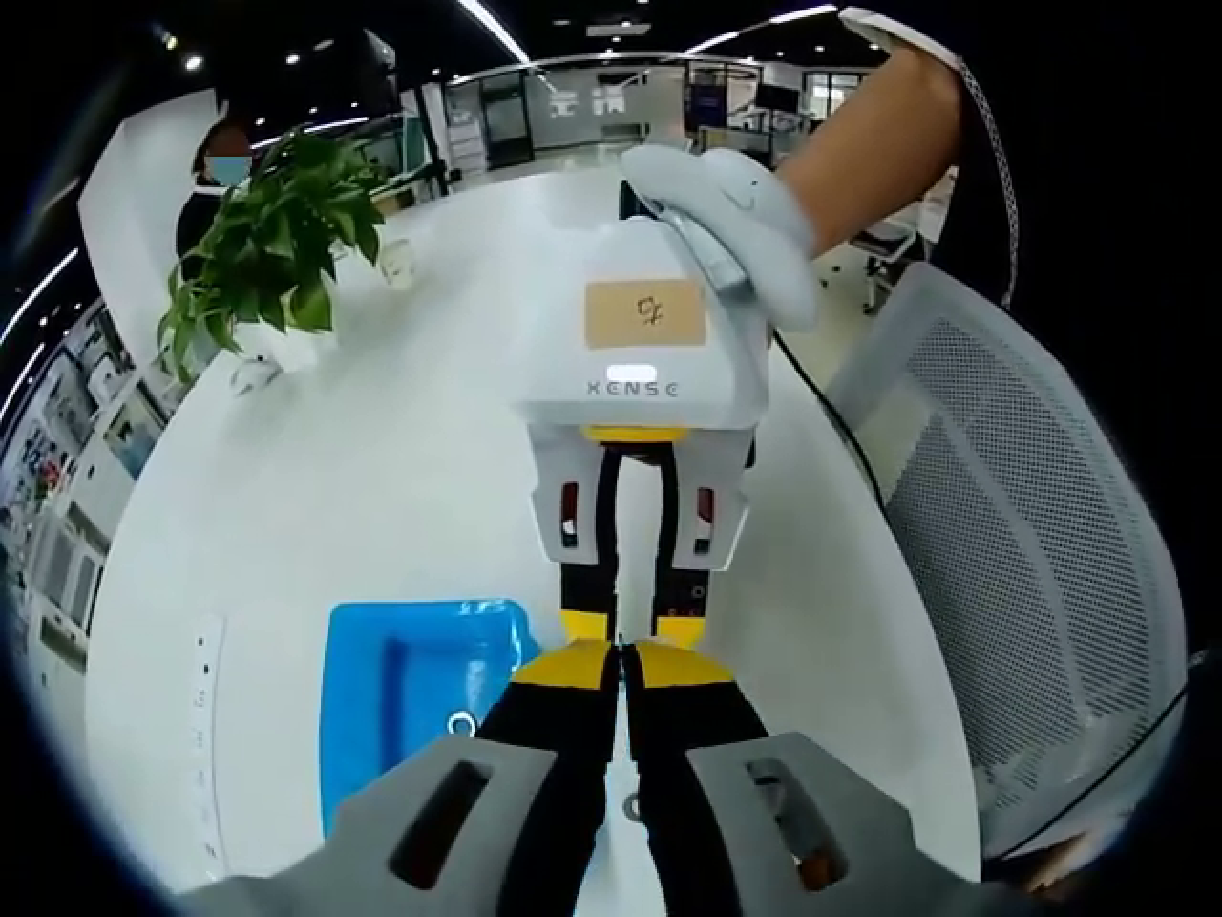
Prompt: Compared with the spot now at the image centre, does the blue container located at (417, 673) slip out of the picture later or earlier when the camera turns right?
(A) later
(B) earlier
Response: B

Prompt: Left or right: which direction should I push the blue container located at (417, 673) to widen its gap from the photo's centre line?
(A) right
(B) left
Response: B

